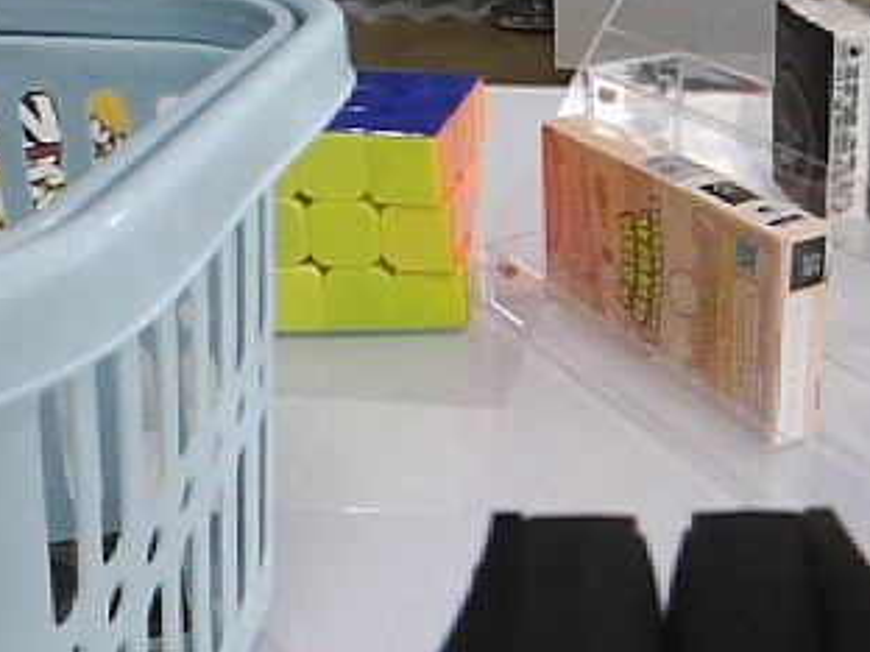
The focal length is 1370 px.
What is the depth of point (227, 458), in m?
0.336
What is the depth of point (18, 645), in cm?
23.1
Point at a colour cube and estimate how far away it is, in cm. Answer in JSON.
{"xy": [377, 204], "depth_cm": 55.5}
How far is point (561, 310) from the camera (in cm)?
59.2
